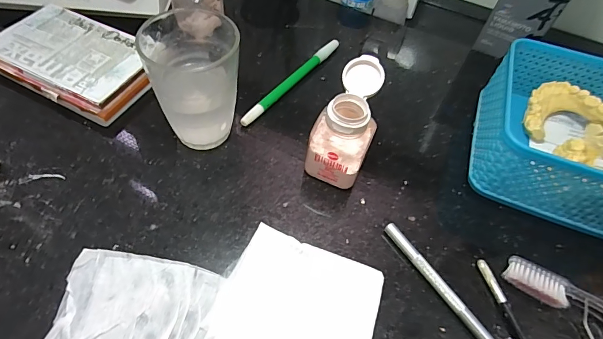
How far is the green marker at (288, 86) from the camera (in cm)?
35.5
